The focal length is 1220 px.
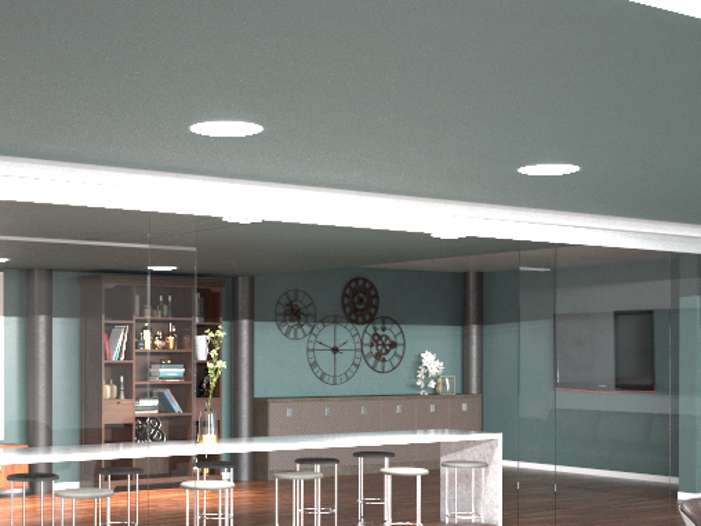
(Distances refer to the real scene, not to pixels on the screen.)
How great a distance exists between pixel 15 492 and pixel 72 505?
261mm

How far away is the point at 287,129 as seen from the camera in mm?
4220

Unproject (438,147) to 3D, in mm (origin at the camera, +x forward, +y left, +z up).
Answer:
(4614, -320, 425)

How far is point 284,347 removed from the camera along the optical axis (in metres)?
12.8

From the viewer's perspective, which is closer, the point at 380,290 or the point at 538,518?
the point at 538,518

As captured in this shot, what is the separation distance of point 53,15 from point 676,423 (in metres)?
5.51

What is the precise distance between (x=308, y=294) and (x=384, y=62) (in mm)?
9806

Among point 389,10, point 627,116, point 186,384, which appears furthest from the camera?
point 186,384

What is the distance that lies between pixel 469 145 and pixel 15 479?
2202mm

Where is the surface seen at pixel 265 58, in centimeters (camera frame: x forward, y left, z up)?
(322, 22, 53)

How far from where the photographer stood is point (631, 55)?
3.26 metres

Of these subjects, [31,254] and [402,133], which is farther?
[31,254]

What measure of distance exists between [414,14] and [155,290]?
269 centimetres

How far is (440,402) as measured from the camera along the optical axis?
1359 centimetres

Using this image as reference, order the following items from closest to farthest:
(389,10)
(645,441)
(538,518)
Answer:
(389,10) → (538,518) → (645,441)

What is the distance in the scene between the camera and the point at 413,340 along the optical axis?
13.9 meters

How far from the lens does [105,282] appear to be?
16.7ft

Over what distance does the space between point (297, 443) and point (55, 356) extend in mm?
3042

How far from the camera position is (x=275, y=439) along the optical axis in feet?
26.4

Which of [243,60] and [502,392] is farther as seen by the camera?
[502,392]

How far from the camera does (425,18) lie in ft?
9.42

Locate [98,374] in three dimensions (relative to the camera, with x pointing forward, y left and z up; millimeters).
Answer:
(5034, 1051, -465)

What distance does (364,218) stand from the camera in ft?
19.6
